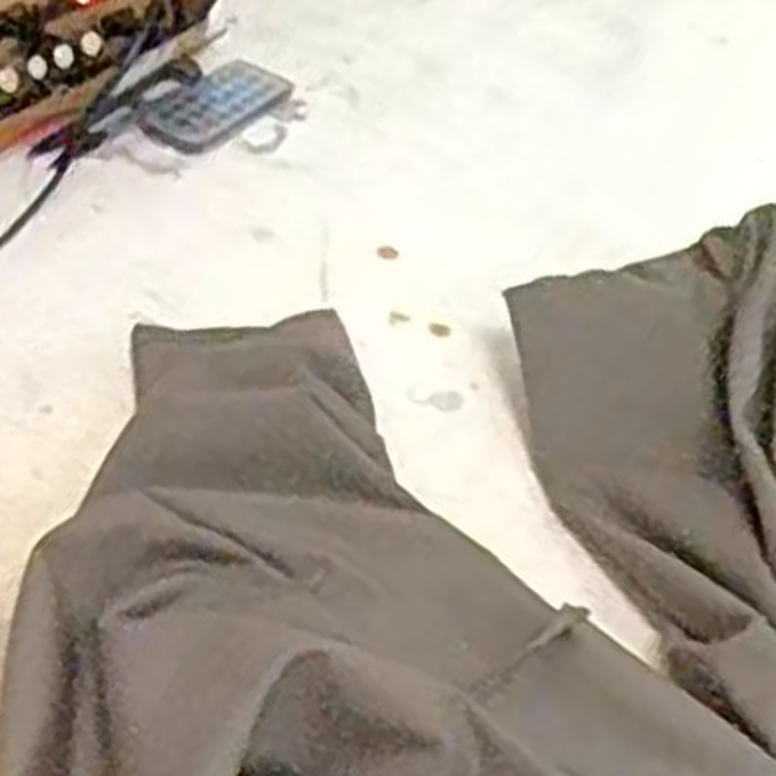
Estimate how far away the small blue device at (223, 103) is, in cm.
68.9
